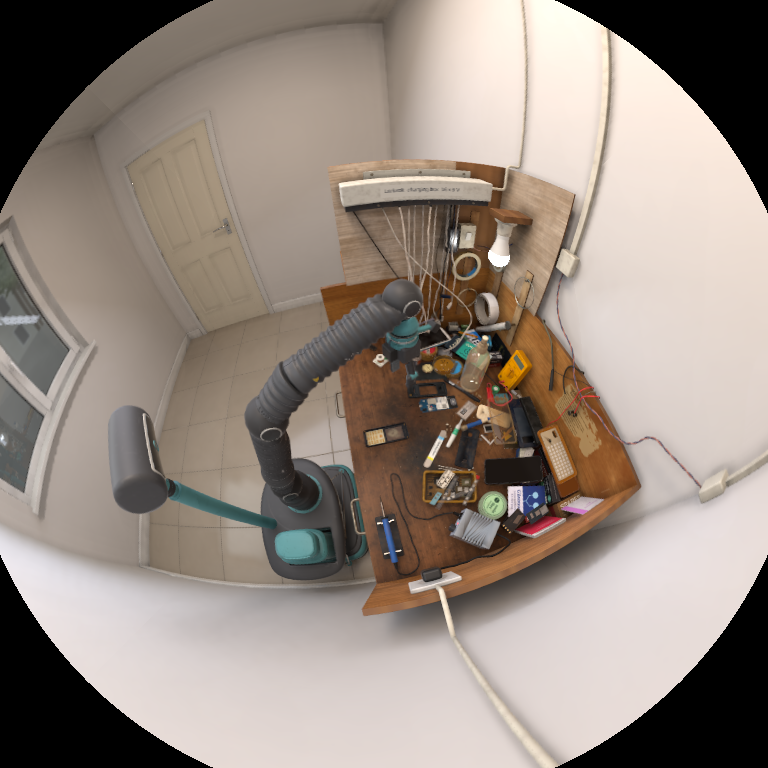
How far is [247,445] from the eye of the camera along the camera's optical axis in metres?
1.500

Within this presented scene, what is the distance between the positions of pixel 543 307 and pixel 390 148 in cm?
178.2

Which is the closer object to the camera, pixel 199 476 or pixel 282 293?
pixel 199 476

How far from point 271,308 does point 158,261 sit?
51.05 inches

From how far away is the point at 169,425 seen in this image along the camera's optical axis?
5.266ft

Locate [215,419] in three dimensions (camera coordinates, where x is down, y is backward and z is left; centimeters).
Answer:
(27.1, -162.7, 128.7)

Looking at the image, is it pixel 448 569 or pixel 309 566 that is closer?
pixel 448 569

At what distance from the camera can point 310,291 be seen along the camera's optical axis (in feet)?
7.405

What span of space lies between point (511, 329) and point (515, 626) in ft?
2.444

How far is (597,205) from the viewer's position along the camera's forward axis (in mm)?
284

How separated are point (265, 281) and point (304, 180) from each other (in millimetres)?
991

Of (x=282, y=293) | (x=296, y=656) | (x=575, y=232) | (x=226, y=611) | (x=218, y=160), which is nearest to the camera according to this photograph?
(x=296, y=656)

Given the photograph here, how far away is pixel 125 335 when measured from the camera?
1.246 metres

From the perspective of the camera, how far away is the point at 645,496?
0.286m

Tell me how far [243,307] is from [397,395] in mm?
2174

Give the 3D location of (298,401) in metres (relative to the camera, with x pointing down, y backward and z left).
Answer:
(0.035, -0.482, 0.169)

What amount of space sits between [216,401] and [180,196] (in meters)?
1.748

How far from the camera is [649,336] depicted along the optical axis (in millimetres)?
272

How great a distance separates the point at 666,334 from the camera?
0.232m

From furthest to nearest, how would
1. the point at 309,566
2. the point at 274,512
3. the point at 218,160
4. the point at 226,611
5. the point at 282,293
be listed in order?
1. the point at 282,293
2. the point at 218,160
3. the point at 274,512
4. the point at 309,566
5. the point at 226,611

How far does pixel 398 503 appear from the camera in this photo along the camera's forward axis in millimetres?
579

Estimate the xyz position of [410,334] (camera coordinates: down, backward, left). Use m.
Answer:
(-0.099, -0.500, -0.053)
